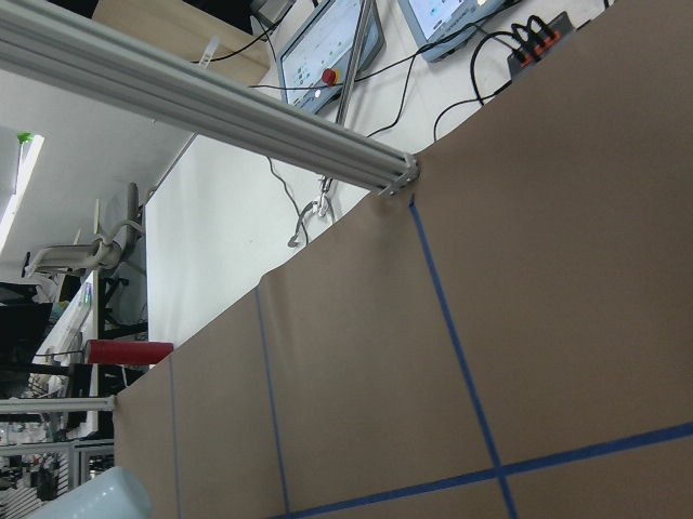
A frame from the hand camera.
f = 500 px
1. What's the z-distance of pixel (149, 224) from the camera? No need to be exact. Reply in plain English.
Pixel (149, 224) lies at roughly 69 inches from the camera.
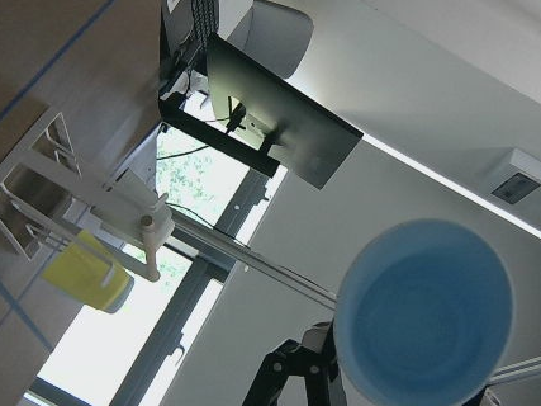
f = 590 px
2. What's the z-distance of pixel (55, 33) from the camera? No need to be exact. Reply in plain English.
Pixel (55, 33) lies at roughly 24 inches from the camera.
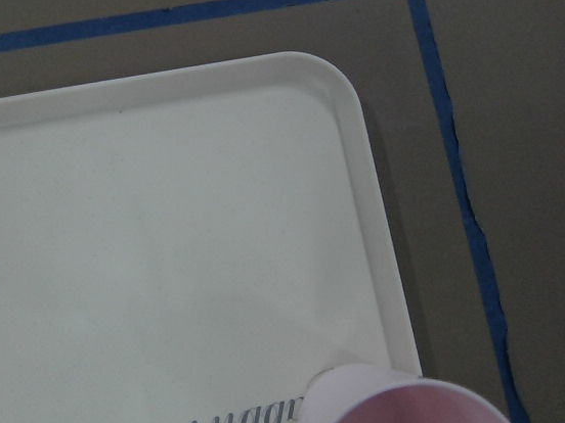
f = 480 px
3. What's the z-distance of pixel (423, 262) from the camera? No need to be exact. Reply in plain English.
Pixel (423, 262) lies at roughly 10 inches from the camera.
